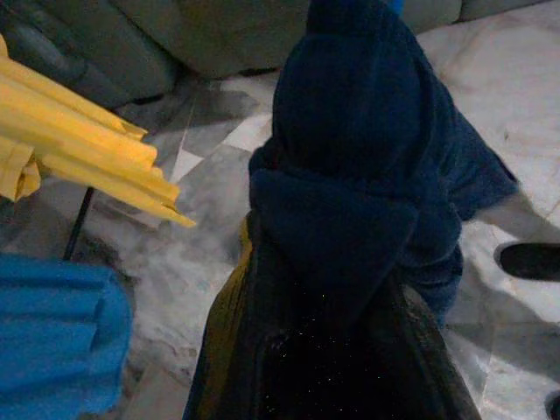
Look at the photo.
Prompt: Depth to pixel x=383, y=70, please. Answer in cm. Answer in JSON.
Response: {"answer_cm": 7.8}

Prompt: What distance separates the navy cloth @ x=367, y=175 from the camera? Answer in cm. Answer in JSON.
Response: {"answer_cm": 7.7}

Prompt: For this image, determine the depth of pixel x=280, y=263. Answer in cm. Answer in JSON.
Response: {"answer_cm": 6.6}

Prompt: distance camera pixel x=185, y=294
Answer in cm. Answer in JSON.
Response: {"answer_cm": 89.8}

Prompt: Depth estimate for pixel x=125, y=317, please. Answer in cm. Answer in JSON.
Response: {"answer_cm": 82.8}

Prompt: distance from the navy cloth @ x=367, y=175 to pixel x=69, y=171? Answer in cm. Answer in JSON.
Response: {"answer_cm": 61.0}

